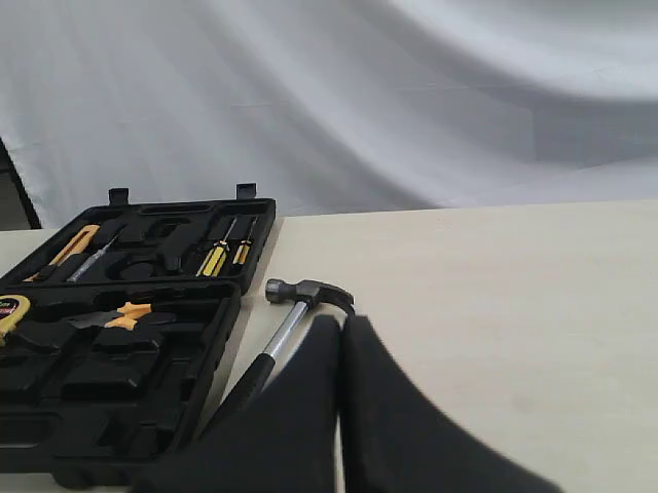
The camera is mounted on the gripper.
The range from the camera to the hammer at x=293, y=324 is 48 cm.
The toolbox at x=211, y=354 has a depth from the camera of 42 cm.
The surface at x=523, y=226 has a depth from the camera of 62 cm.
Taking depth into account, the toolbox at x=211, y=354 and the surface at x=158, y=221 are 32 cm apart.
